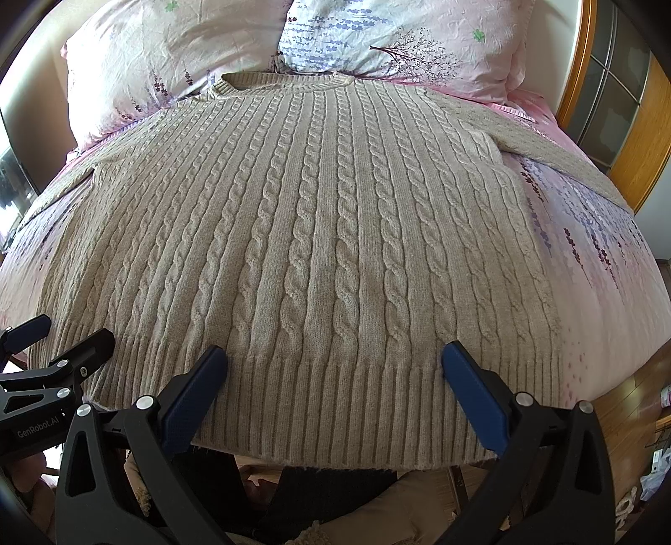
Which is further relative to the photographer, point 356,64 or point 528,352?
point 356,64

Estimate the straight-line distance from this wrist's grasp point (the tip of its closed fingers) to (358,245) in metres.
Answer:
0.056

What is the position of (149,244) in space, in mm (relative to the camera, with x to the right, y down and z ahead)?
(-132, -20, 149)

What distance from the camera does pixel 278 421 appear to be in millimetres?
96

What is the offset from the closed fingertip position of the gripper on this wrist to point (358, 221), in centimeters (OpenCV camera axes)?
(1.3, -6.7, 2.6)

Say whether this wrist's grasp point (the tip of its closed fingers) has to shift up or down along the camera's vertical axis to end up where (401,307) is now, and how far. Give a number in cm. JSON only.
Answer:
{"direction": "up", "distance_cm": 1.9}

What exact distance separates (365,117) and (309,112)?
0.212ft

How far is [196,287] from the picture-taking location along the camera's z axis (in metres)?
0.129

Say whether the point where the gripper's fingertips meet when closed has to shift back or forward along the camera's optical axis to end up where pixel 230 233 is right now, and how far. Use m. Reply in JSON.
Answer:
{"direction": "forward", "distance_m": 0.021}

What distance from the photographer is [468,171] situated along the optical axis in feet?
0.605

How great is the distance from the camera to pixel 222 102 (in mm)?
294

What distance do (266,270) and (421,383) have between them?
9.7cm

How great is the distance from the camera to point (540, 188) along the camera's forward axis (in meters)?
0.192

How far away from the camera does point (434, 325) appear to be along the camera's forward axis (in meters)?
0.121

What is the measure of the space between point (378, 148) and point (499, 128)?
20.6cm

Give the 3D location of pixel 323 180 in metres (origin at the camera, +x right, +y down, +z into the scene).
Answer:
(-0.008, -0.066, 0.178)

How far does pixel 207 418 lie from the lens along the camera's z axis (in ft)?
0.313

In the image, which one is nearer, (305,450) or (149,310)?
(305,450)

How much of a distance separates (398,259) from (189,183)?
0.177 metres

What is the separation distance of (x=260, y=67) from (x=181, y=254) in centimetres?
36.8

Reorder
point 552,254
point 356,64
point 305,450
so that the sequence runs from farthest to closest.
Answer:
point 356,64, point 552,254, point 305,450

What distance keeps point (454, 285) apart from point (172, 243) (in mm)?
176

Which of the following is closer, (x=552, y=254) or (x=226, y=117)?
(x=552, y=254)

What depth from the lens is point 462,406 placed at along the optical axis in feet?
0.275

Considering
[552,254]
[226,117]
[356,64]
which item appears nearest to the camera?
[552,254]

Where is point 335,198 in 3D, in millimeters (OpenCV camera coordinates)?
(0, -49, 167)

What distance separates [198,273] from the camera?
13.4 centimetres
